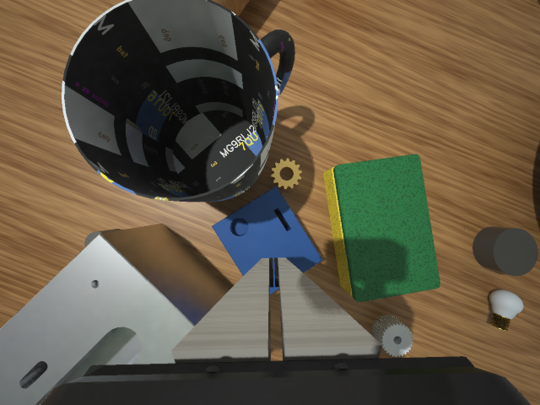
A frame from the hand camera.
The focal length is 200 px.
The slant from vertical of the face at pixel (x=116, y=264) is 90°.
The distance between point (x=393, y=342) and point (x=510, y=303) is 0.111 m.
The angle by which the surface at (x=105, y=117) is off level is 90°.
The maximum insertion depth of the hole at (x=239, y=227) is 0.009 m.
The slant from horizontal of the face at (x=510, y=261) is 0°.
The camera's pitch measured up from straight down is 3°.
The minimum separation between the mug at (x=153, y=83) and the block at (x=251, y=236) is 0.010 m.
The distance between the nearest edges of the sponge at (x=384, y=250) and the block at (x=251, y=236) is 0.018 m.
